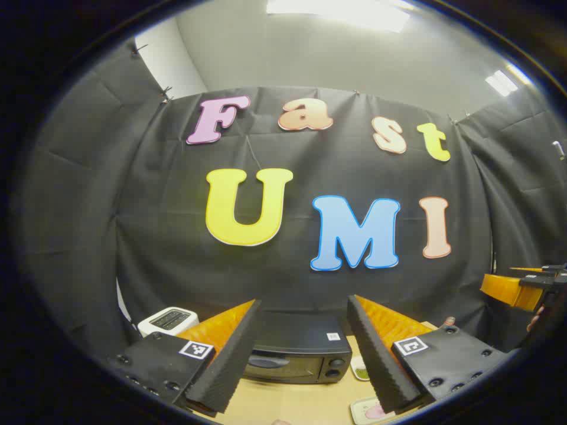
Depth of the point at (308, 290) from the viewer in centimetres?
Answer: About 63.9 centimetres.
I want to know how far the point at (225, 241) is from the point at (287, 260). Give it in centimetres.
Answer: About 24.3 centimetres.
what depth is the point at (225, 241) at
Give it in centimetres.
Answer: About 67.6 centimetres.
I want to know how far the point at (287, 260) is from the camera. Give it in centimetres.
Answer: About 66.0 centimetres.
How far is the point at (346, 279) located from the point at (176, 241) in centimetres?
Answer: About 69.9 centimetres.
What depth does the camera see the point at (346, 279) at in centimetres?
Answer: About 63.5 centimetres.
